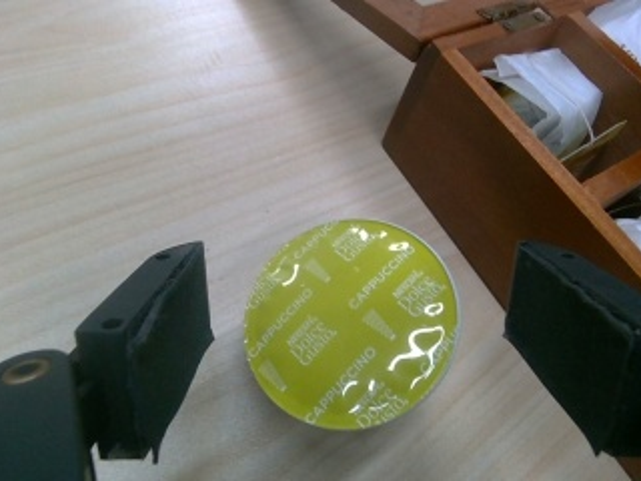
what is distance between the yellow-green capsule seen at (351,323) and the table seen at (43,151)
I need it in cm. 12.3 cm
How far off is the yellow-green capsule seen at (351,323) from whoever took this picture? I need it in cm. The camera is 10.7 cm from the yellow-green capsule seen at (351,323).
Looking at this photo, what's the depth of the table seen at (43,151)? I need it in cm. Approximately 14.9 cm.
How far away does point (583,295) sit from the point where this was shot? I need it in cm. It's roughly 7.3 cm from the lens.
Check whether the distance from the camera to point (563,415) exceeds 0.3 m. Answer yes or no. No
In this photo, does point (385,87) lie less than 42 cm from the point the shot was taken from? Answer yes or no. Yes
